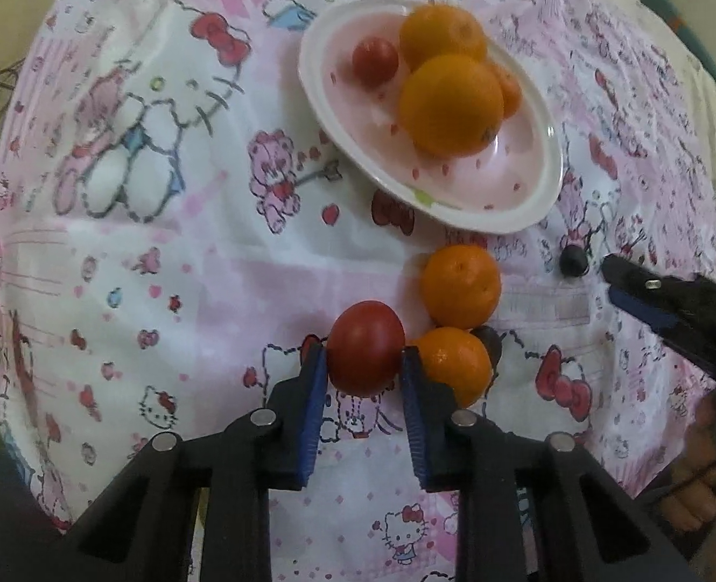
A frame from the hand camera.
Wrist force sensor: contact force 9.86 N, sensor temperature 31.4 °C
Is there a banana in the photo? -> No, there is no banana in view.
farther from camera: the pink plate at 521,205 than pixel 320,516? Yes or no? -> Yes.
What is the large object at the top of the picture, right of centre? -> It is a pale plate with a white rim, holding some round fruit.
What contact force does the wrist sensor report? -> The wrist sensor reports a contact force of 9.86 N.
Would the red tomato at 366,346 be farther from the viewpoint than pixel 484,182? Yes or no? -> No.
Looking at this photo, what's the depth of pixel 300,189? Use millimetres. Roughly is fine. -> 155 mm.
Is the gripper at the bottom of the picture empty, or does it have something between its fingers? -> Something between its fingers
